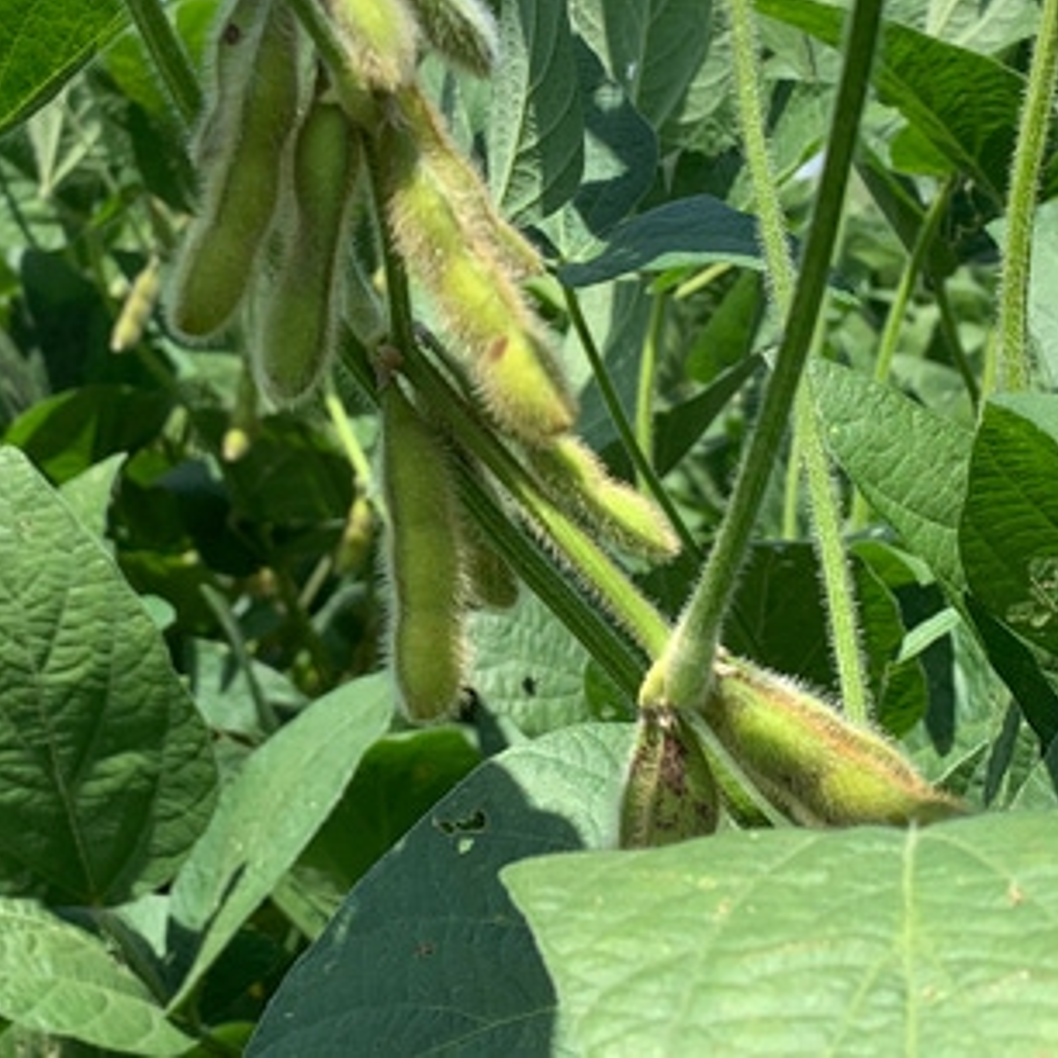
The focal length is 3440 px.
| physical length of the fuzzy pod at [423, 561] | 0.045 m |
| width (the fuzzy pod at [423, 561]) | 0.010 m |
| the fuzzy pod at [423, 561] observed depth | 0.468 m |
